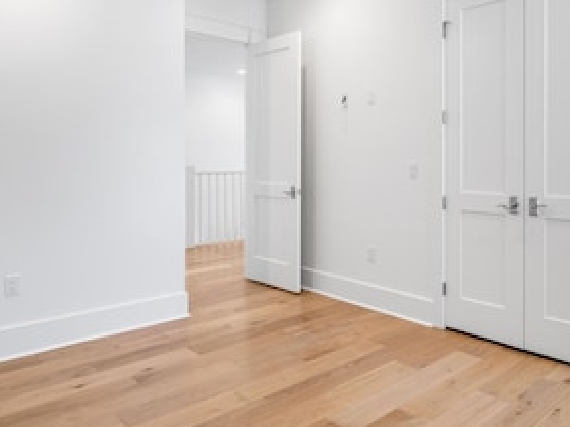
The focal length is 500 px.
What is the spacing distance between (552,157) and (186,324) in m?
2.81

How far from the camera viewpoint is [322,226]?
457 centimetres

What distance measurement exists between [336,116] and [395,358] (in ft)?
7.11

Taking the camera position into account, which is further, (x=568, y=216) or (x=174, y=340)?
(x=174, y=340)

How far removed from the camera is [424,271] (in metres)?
3.60

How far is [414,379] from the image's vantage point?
273 centimetres

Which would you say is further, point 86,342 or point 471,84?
point 86,342

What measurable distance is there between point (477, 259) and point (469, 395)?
1.00 metres

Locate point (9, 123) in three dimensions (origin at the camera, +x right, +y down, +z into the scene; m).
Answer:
(-1.62, -0.58, 3.40)

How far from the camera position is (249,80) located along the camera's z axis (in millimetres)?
5086

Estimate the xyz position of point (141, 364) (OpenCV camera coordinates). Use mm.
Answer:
(-780, 867, 3237)

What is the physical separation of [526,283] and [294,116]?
2.50m

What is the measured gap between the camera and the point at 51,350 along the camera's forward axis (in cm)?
356

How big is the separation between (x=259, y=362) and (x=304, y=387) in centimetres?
44

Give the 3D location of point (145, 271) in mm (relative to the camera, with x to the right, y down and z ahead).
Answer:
(-943, 396, 3938)

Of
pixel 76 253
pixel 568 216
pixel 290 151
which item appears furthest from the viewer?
pixel 290 151

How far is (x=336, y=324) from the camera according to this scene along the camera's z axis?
372 centimetres

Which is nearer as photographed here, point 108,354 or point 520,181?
point 520,181

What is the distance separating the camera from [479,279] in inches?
126

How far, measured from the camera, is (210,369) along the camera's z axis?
3093mm

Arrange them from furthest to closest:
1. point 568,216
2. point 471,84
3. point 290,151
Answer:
point 290,151 > point 471,84 > point 568,216

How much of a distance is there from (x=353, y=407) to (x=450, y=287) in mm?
1299

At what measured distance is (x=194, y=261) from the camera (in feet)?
21.3
